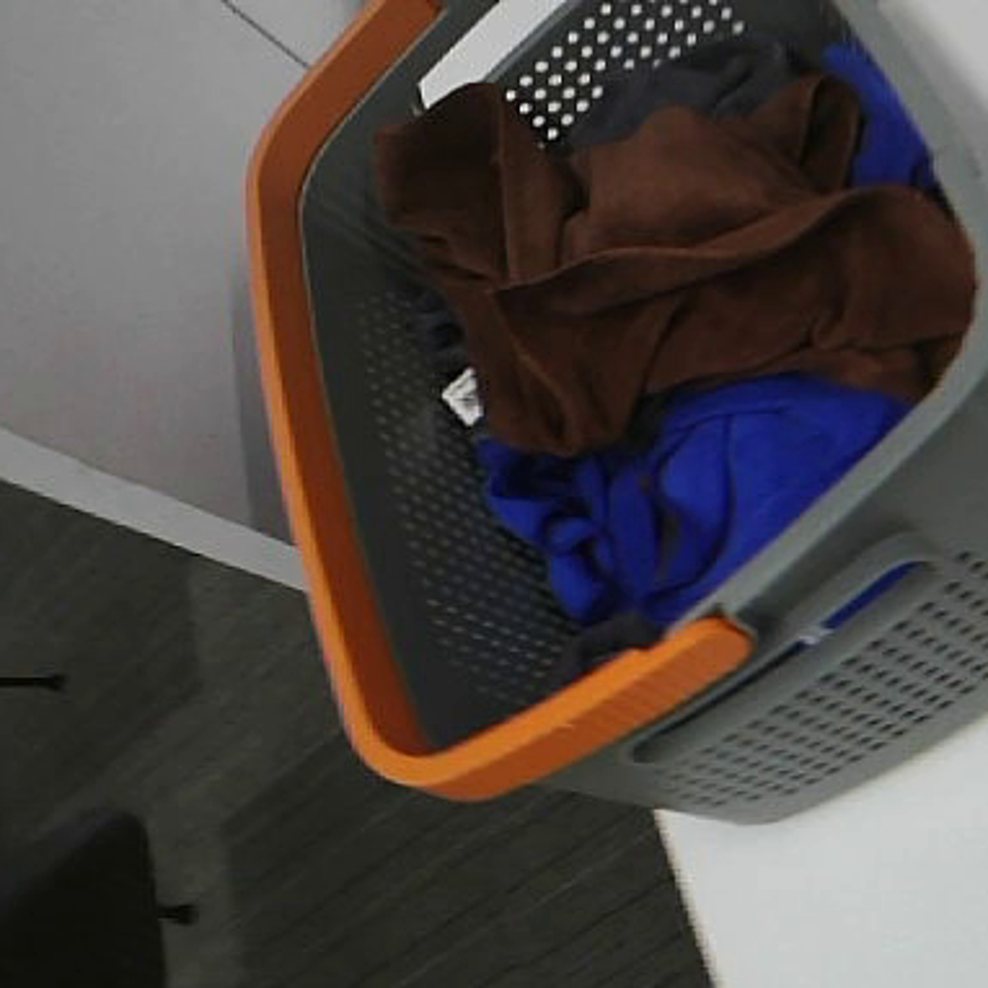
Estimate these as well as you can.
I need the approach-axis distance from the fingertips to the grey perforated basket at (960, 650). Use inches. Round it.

12 inches.

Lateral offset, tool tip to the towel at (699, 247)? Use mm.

Right by 17 millimetres.

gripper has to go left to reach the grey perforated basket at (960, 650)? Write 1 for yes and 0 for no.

0

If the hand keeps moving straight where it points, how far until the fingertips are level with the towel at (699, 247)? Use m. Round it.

0.40 metres.

